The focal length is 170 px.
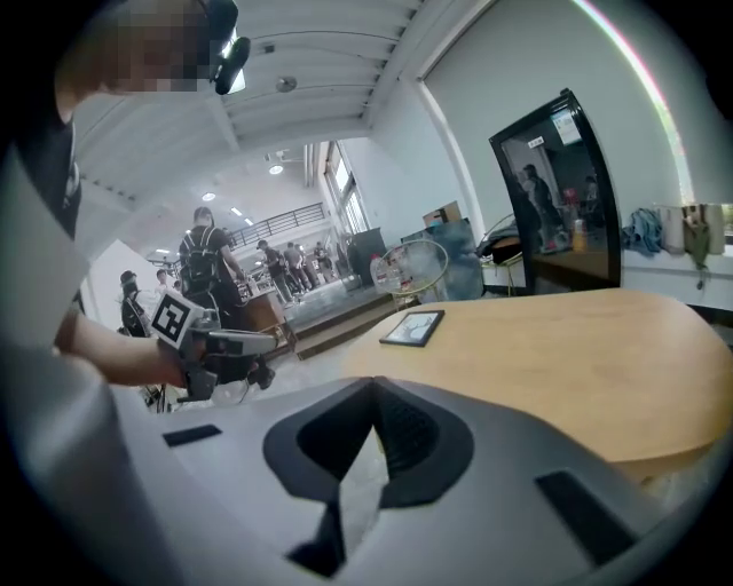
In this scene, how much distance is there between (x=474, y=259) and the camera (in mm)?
1550

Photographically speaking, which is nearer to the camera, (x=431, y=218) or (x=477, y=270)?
(x=477, y=270)

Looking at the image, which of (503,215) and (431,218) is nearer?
(503,215)

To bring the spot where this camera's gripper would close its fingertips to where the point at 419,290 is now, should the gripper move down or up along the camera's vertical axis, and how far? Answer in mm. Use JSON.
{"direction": "up", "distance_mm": 56}

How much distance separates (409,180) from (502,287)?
5.735ft

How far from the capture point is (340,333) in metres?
1.739

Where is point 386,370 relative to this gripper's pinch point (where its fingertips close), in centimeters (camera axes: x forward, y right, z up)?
(29.4, 4.0, -14.3)

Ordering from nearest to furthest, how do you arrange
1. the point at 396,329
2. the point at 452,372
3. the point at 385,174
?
the point at 452,372, the point at 396,329, the point at 385,174

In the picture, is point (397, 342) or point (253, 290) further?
point (253, 290)

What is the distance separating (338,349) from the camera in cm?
162.2

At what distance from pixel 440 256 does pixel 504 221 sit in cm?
75.1

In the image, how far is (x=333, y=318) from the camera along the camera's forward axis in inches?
80.09

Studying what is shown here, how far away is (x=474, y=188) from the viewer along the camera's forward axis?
1.454 m

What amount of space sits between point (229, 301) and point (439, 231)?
1887mm

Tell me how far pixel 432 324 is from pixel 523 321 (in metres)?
0.264

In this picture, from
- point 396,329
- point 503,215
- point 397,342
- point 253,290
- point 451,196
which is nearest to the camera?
point 397,342

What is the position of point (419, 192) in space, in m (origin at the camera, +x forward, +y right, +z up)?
(1.983, 0.591, 1.247)

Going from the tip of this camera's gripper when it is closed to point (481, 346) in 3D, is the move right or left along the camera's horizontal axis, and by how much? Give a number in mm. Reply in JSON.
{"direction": "right", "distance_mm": 262}

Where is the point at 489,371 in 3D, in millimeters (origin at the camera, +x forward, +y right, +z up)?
(279, 226, -157)

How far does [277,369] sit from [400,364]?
1.704 m

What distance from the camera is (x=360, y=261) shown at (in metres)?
2.702

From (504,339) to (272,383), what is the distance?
1725 millimetres

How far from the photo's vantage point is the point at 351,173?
402.7 centimetres

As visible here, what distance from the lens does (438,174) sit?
160.4 cm

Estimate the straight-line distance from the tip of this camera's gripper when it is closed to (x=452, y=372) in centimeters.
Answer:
29.6

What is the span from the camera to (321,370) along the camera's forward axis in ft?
4.434

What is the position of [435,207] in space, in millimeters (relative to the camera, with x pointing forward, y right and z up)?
(1853, 736, 980)
